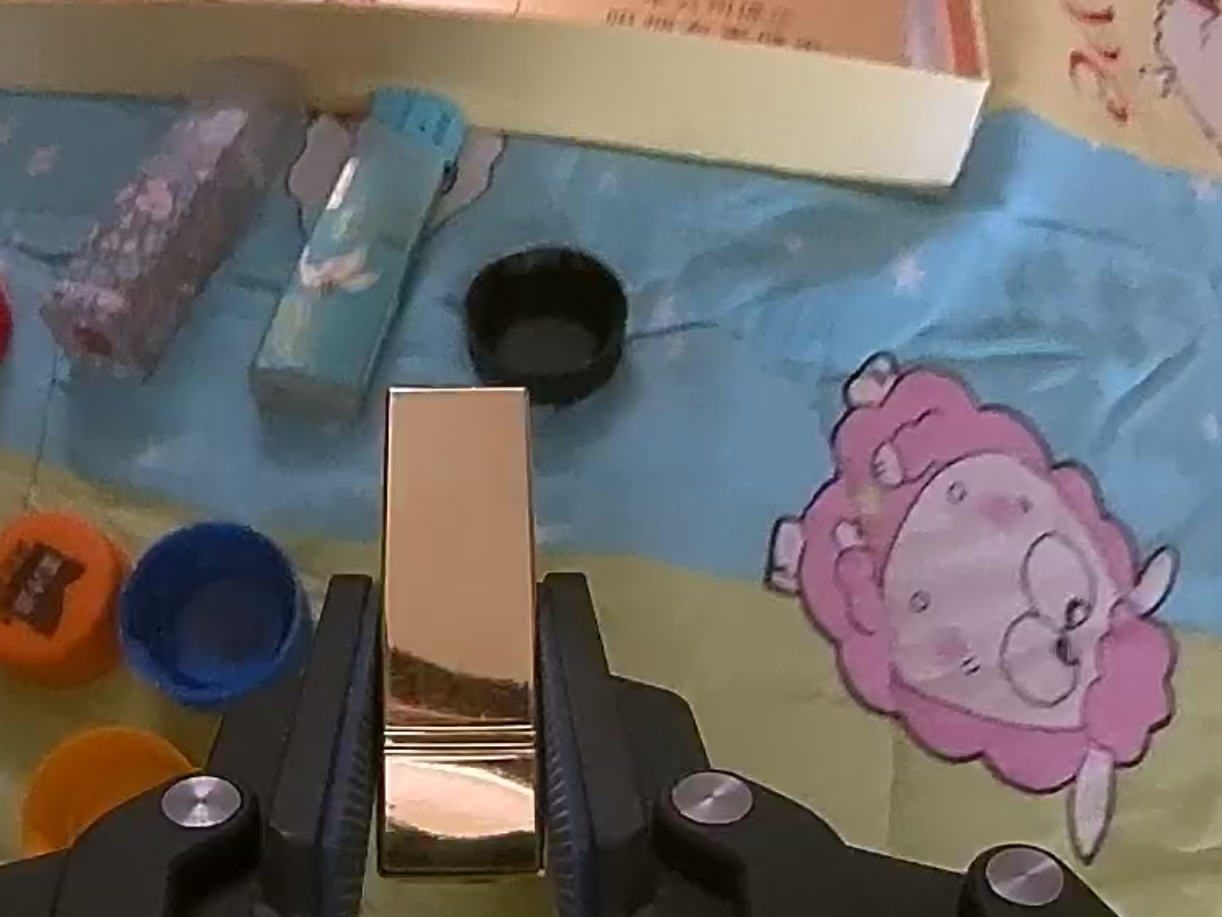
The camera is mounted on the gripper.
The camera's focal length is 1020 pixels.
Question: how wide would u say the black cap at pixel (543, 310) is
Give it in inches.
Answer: 1

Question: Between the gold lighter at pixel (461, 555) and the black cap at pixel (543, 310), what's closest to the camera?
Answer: gold lighter

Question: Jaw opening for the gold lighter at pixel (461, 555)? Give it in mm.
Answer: 16

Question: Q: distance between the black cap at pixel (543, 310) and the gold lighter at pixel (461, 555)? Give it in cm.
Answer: 8

